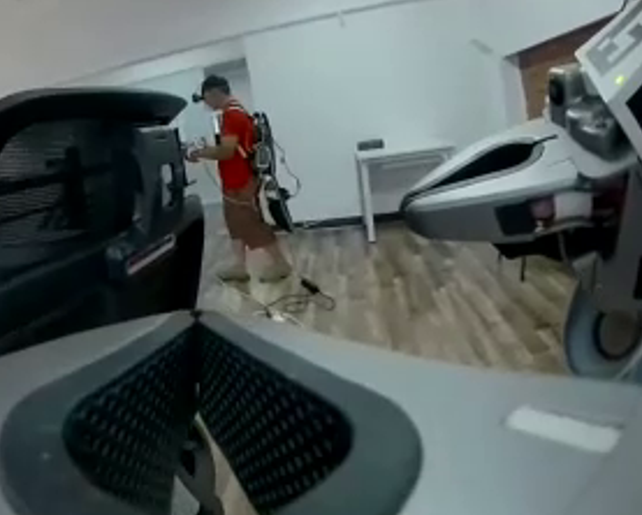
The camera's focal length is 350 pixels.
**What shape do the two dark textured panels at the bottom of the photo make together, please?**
Roughly a V shape

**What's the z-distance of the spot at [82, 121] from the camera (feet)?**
~0.8 ft

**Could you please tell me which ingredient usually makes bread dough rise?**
Yeast

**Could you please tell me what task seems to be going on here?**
Someone wearing a headset and a backpack-like rig seems to be operating or testing some equipment.

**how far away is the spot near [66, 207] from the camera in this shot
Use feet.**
~0.9 ft

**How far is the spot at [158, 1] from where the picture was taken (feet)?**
~9.3 ft

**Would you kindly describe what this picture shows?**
A person in a red shirt and brown shorts stands in a pale-walled room with a wood-look floor, seen past large grey and black pieces of equipment in the foreground.

